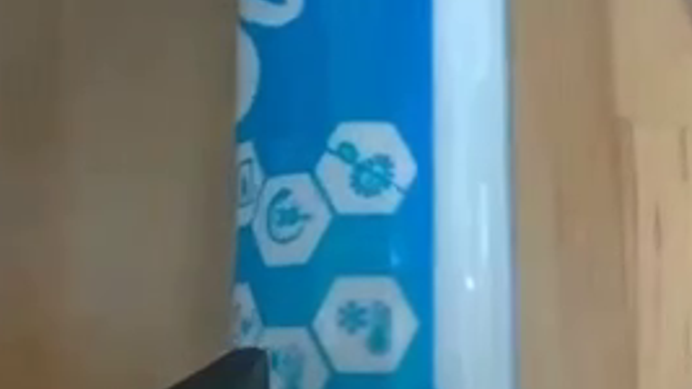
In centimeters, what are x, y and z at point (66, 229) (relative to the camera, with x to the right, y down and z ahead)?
(-4.8, 0.6, 14.8)

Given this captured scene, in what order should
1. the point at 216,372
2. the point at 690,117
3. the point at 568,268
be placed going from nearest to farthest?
the point at 216,372 < the point at 568,268 < the point at 690,117

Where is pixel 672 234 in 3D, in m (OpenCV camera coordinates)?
(0.079, 0.010, 0.197)

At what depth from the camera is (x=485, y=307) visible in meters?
0.121

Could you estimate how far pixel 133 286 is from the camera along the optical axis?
0.493 ft

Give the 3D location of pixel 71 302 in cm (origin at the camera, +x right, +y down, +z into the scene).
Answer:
(-4.6, 1.8, 14.6)

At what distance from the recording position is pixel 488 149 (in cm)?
12.5

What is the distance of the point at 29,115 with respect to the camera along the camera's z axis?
0.491ft

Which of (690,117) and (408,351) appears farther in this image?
(690,117)

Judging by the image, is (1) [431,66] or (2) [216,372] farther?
(1) [431,66]

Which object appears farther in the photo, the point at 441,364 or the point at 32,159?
the point at 32,159

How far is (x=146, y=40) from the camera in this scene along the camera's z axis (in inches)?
6.27

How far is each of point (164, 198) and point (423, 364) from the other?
63mm

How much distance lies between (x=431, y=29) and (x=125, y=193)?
0.064 m

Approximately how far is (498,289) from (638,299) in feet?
0.266

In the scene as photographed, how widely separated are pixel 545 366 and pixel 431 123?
0.264ft

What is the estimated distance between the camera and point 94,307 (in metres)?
0.147

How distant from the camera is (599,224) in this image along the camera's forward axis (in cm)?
19.0

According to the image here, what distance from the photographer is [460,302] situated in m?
0.119

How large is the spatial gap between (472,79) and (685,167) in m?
0.102

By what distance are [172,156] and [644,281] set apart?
111 mm

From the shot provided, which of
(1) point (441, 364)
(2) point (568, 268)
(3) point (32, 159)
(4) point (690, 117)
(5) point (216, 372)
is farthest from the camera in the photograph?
(4) point (690, 117)

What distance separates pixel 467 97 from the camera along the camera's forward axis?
0.124 metres
